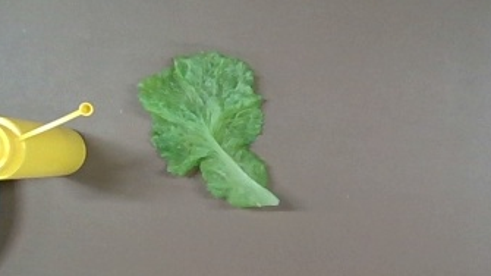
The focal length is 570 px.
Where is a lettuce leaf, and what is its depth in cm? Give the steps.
Position in the image: (207, 126)
Opposite edges: (192, 55), (217, 197)
Size in pixels = √((217 − 192)² + (197 − 55)²) = 144 px
Actual size ≈ 13.9 cm
Depth = focal length × actual size / size in pixels = 570 × 13.9 / 144 = 55.0 cm
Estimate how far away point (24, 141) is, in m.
0.42
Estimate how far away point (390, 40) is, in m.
0.56
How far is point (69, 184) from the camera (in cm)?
56.4
